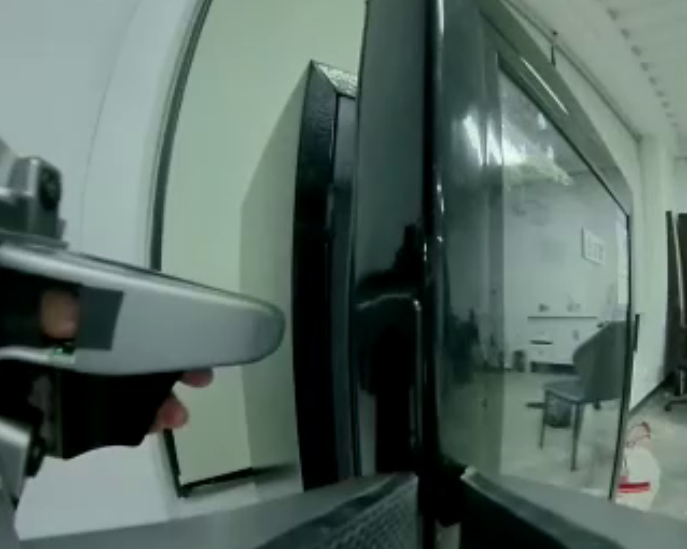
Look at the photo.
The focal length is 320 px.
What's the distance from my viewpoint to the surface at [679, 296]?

About 1913mm.

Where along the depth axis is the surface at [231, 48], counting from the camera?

I'd say 792mm.

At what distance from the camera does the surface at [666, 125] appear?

Its depth is about 2118mm.

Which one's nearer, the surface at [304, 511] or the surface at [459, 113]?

The surface at [304, 511], I think.

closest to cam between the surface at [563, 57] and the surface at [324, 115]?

That would be the surface at [324, 115].

